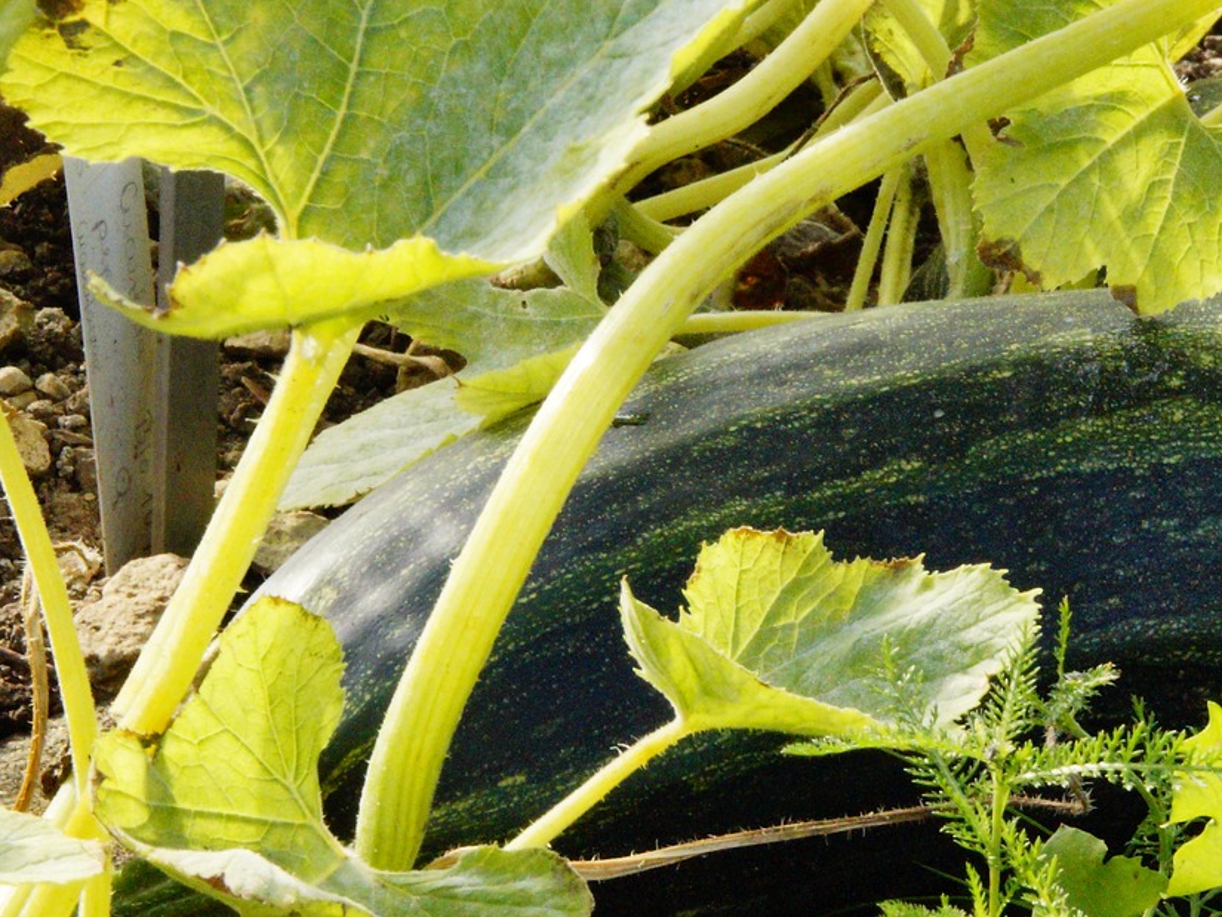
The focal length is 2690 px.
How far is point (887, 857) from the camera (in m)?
0.747
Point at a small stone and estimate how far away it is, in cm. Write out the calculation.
Pixel: (126, 617)
Endpoints: (92, 688), (166, 551)
Apparent size = √((166 − 92)² + (688 − 551)²) = 156 px
Actual size ≈ 4.7 cm
Depth = focal length × actual size ÷ apparent size = 2690 × 4.7 ÷ 156 = 81.0 cm
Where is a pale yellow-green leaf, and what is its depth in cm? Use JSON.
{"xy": [302, 876], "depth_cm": 60.4}
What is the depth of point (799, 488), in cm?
75.0
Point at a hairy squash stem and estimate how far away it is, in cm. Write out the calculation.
Pixel: (234, 529)
Endpoints: (135, 731), (339, 320)
Apparent size = √((339 − 135)² + (731 − 320)²) = 459 px
Actual size ≈ 10.7 cm
Depth = focal length × actual size ÷ apparent size = 2690 × 10.7 ÷ 459 = 62.7 cm
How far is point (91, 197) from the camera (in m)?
0.834
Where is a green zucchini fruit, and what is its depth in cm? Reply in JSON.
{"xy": [945, 483], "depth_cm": 75.8}
